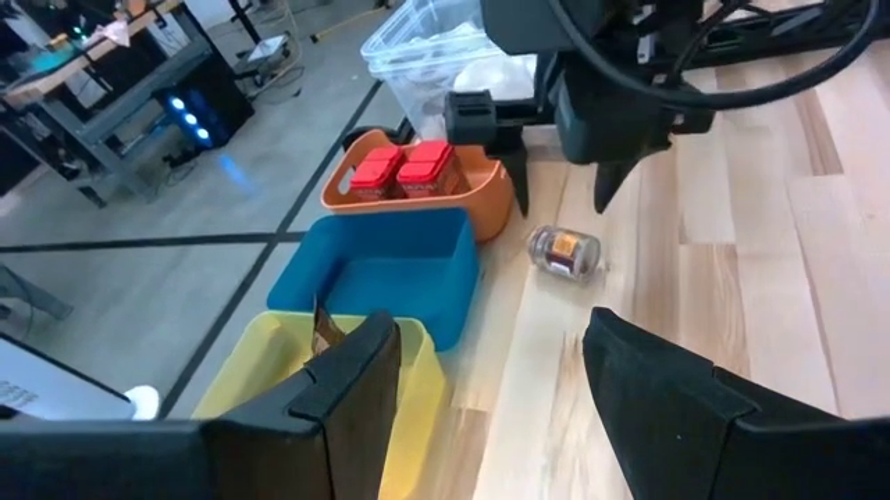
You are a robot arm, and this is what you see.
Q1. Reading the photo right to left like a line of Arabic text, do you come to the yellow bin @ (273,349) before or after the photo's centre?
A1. after

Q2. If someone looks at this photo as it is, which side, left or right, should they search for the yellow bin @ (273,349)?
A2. left

